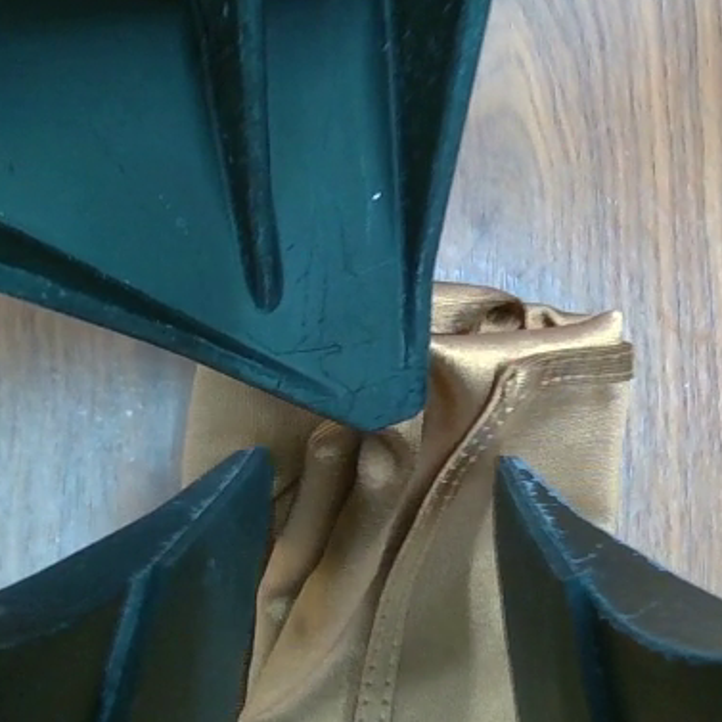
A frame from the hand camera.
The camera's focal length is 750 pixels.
Can you tell me the distance from the gripper's fingers to the cloth located at x=380, y=701? Tell me briefly.
Answer: Around 4.7 cm, I'd say.
